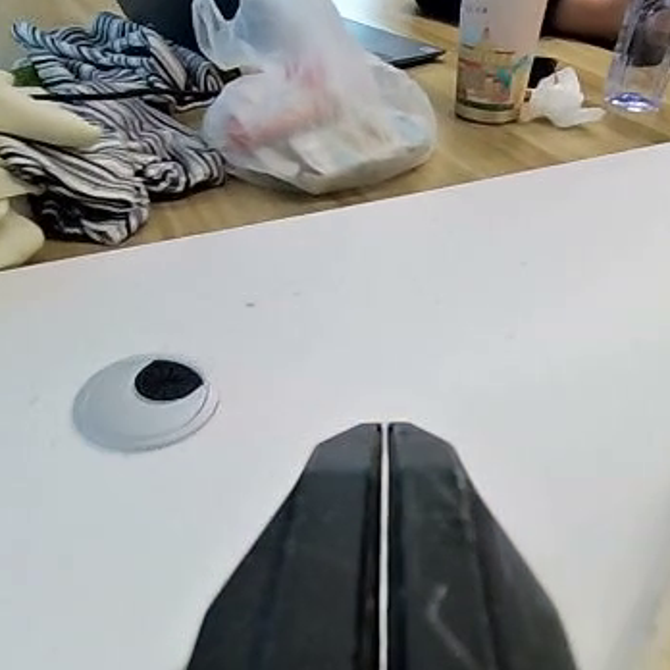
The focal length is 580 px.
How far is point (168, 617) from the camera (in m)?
0.186
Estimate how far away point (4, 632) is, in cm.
18.0
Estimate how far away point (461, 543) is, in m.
0.066
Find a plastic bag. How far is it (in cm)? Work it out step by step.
Position in the image: (318, 118)
Endpoints: (203, 132), (340, 19)
Span in pixels = sqrt((340 - 203)^2 + (132 - 19)^2) = 178 px
Physical span: about 12.4 cm
Depth = focal length * physical span / span in pixels = 580 * 12.4 / 178 = 40.4 cm
